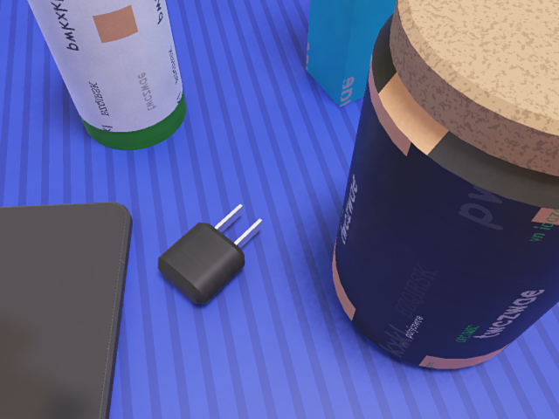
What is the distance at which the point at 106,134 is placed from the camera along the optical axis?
26.9cm

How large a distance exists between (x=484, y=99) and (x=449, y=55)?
1.3 cm

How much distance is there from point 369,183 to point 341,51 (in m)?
0.138

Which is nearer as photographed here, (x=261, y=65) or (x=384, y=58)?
(x=384, y=58)

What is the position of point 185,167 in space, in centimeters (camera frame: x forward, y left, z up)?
(27.2, 5.0, 2.3)

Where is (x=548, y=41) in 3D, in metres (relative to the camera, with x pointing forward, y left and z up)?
(0.112, -0.059, 0.037)

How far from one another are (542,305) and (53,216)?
0.211 m

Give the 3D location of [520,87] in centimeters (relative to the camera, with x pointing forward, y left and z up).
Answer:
(10.4, -4.9, 2.5)

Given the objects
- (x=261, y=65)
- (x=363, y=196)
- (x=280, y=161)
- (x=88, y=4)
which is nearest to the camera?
(x=363, y=196)

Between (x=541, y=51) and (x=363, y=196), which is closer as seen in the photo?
(x=541, y=51)

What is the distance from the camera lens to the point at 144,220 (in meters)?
0.253

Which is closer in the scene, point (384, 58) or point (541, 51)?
point (541, 51)

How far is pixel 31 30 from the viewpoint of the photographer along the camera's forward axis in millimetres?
335

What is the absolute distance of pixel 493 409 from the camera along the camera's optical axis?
0.204 meters

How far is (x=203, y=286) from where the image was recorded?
218 mm

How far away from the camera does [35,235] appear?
239 millimetres

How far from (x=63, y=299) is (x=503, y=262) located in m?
0.178

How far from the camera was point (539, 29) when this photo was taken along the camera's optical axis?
114 mm

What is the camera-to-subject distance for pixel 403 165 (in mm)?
129

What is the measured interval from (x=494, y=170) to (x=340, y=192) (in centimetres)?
15.1

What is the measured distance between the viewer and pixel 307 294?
0.760 feet

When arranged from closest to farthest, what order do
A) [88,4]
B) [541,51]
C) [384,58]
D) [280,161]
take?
[541,51], [384,58], [88,4], [280,161]
